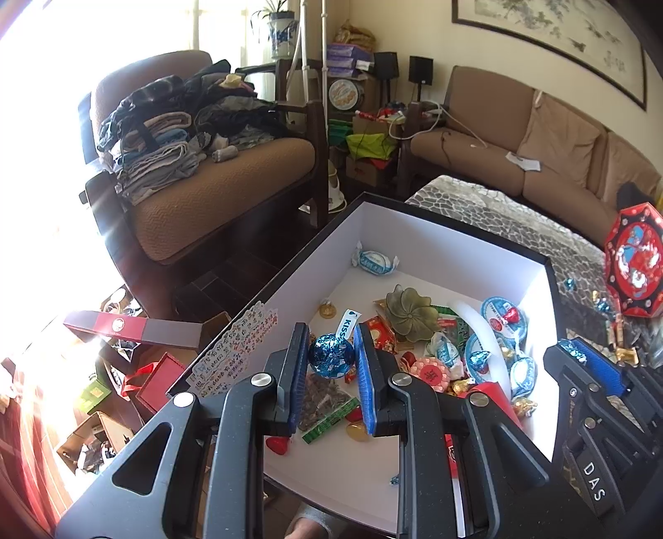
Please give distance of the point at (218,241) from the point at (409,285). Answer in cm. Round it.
about 56 cm
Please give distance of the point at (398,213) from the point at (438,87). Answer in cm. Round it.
about 180 cm
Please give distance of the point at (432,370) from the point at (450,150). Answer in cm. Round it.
about 116 cm
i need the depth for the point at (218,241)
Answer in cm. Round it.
about 70 cm
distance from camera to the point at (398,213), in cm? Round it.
about 33 cm
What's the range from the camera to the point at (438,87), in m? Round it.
about 1.42 m
